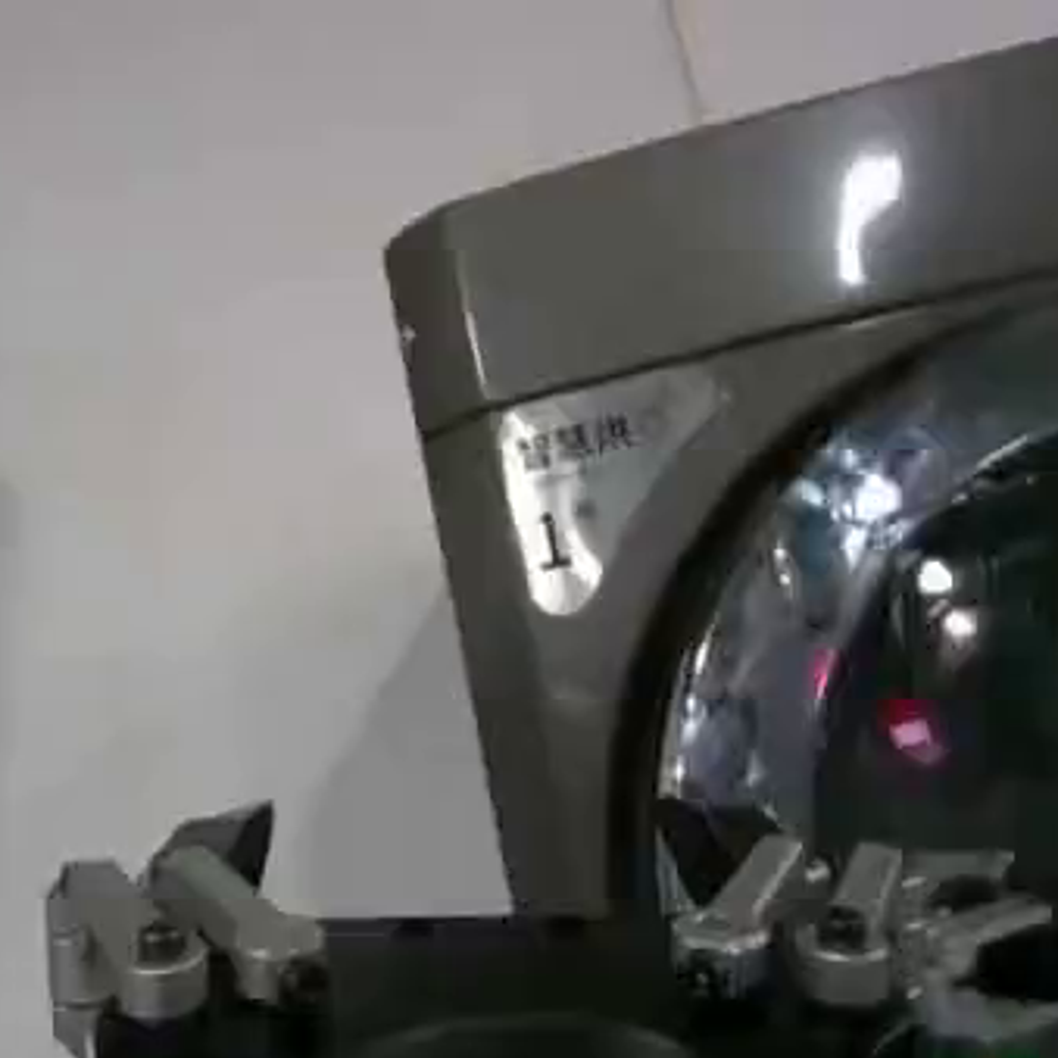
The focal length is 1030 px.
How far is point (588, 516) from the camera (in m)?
0.554
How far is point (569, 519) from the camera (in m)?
0.556
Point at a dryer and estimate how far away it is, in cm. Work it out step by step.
Location: (915, 376)
Edges: (894, 82), (1049, 853)
Span in pixels = √((1049 - 894)² + (853 - 82)²) = 786 px
True span ≈ 42.1 cm
Distance = focal length × true span / span in pixels = 1030 × 42.1 / 786 = 55.2 cm
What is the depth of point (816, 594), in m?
0.498
